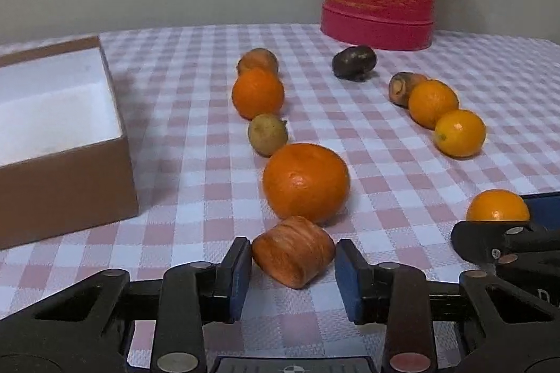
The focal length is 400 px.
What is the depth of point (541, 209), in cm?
16.7
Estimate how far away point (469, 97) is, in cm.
35.0
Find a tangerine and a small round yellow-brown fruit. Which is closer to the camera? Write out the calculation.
Tangerine: pixel (304, 178), depth ≈ 17.6 cm
Small round yellow-brown fruit: pixel (266, 130), depth ≈ 23.2 cm
Compare the depths: 17.6 < 23.2
Closer to the camera: tangerine
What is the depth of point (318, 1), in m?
0.562
